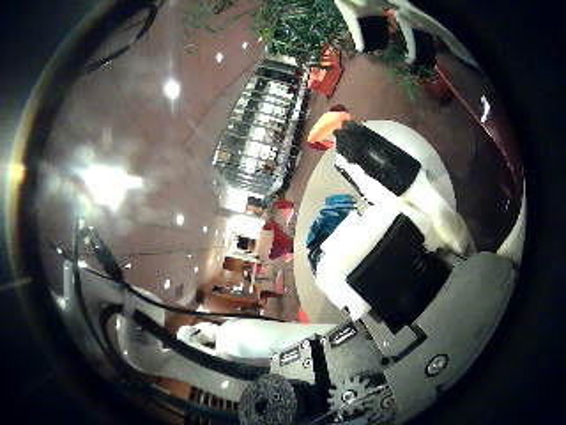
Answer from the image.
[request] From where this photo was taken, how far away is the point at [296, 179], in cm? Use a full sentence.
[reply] The estimated depth of the point at [296, 179] from the camera is 394.9 cm.
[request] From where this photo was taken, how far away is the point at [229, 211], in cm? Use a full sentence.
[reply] The estimated depth of the point at [229, 211] from the camera is 547.2 cm.
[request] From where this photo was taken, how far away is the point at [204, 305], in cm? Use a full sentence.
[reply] The estimated depth of the point at [204, 305] from the camera is 376.1 cm.
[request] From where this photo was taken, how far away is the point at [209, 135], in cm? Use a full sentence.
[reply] The estimated depth of the point at [209, 135] from the camera is 320.9 cm.
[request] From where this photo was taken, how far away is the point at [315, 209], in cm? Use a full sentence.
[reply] The estimated depth of the point at [315, 209] from the camera is 74.1 cm.
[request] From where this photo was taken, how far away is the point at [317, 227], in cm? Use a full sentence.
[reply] The estimated depth of the point at [317, 227] from the camera is 46.6 cm.
